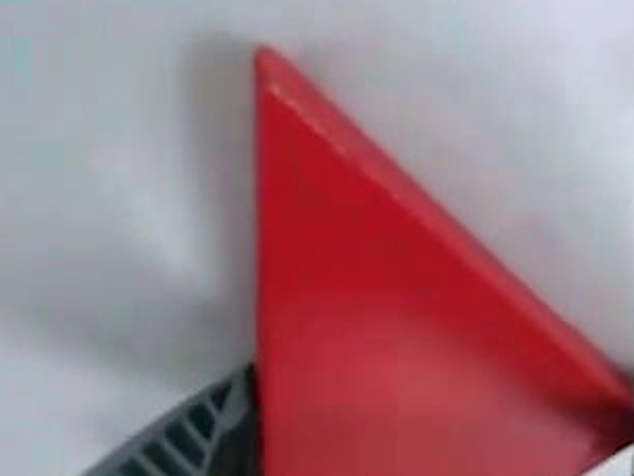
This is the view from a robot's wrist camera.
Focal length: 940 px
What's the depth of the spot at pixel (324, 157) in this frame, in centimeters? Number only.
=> 9.5
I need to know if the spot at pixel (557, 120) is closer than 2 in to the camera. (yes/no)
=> no
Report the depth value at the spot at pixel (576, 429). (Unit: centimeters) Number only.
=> 11.5
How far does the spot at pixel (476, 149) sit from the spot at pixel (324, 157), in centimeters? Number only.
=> 1.6
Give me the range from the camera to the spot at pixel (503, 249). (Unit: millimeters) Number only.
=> 104
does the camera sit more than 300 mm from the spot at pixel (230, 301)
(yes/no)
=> no
